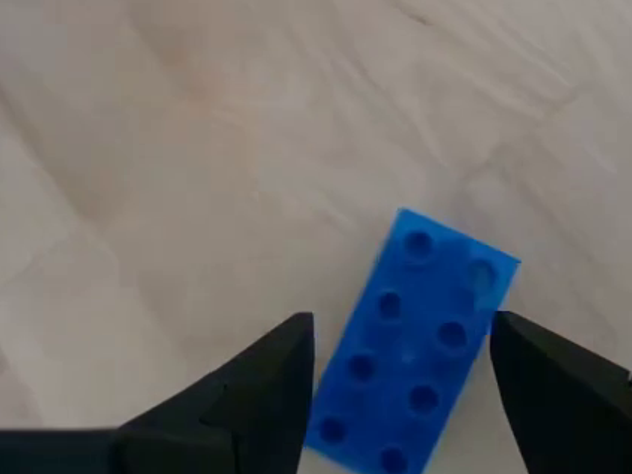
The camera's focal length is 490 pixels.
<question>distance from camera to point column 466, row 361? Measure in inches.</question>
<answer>I'd estimate 4.3 inches.</answer>
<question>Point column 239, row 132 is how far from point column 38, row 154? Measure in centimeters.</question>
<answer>7.0 centimeters or so.</answer>
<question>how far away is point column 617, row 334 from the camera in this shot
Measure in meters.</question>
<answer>Depth: 0.122 meters.</answer>
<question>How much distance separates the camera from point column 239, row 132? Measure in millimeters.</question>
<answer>153 millimeters.</answer>
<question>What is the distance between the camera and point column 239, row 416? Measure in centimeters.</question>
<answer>Approximately 6.2 centimeters.</answer>
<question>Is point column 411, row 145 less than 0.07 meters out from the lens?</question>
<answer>no</answer>
